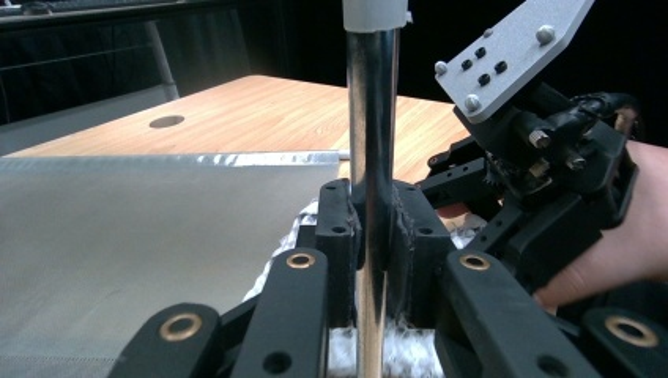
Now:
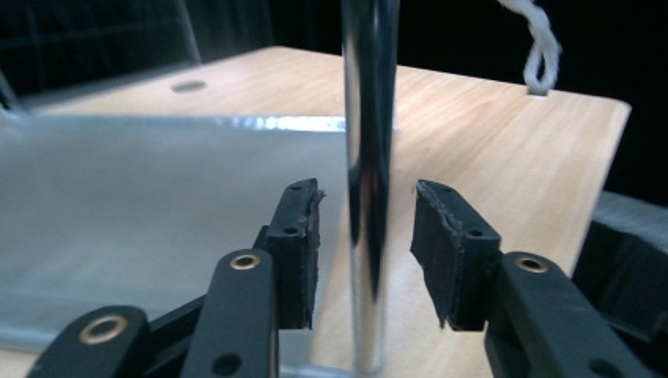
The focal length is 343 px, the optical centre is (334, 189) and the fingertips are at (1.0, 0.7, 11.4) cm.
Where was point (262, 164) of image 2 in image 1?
[247, 201]
